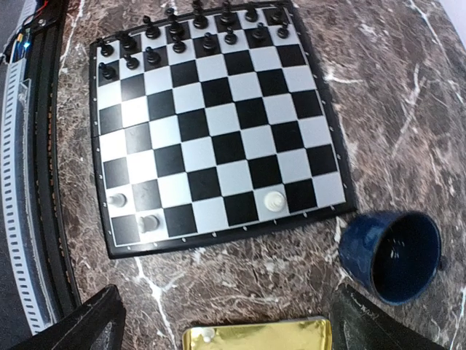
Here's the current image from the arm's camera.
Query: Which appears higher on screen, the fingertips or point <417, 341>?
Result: the fingertips
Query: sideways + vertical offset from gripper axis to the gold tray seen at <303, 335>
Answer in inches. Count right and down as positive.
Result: (+3.6, +7.5)
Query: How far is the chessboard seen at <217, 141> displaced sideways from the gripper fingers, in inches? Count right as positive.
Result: -0.4
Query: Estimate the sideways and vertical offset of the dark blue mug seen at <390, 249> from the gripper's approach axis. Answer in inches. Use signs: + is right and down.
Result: (+7.6, +3.7)
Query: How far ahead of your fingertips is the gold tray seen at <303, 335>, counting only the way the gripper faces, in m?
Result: 0.079
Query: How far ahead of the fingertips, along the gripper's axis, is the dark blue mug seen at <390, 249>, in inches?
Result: 4.7
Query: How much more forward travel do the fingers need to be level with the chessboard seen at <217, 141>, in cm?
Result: 18.4
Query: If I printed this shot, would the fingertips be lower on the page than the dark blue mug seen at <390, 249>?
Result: yes
